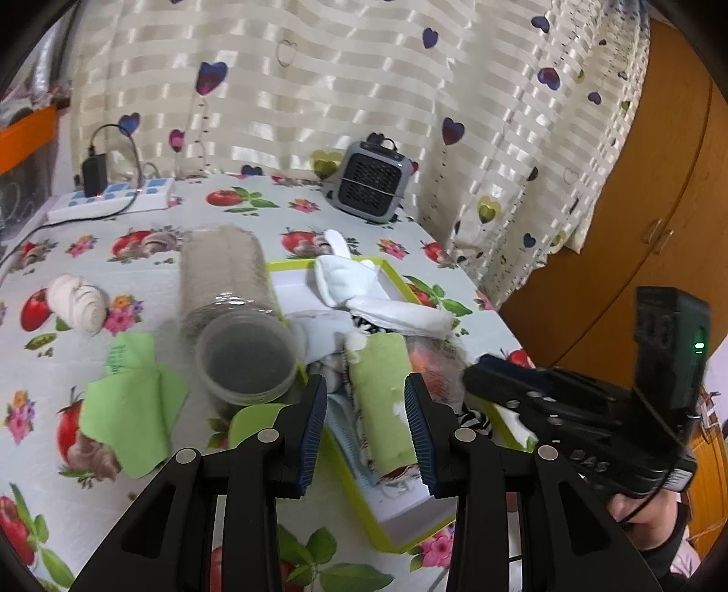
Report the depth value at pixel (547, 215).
701 millimetres
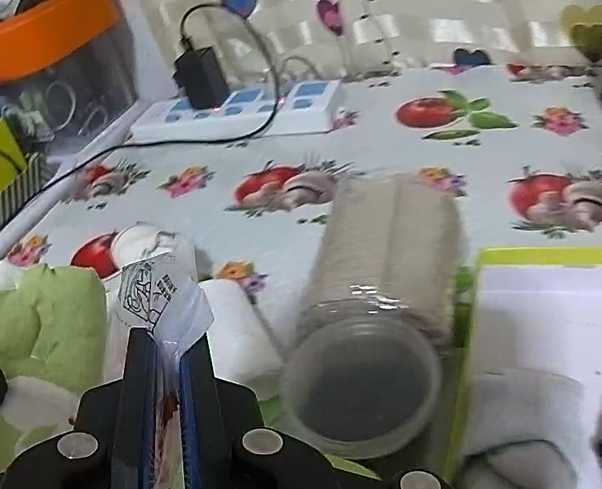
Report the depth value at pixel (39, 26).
515 millimetres
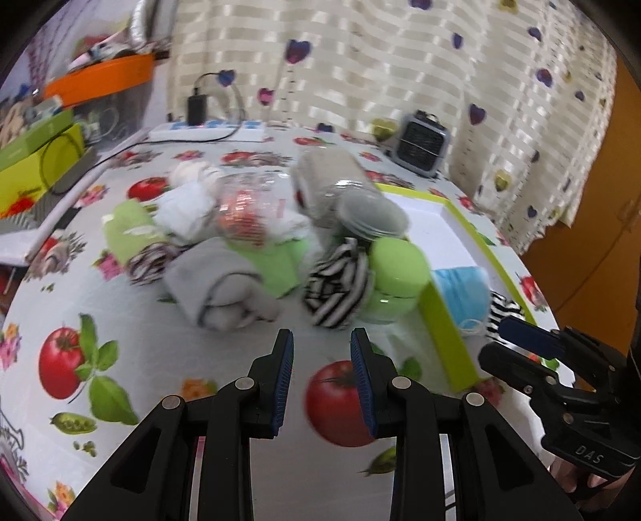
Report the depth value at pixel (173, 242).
185 millimetres
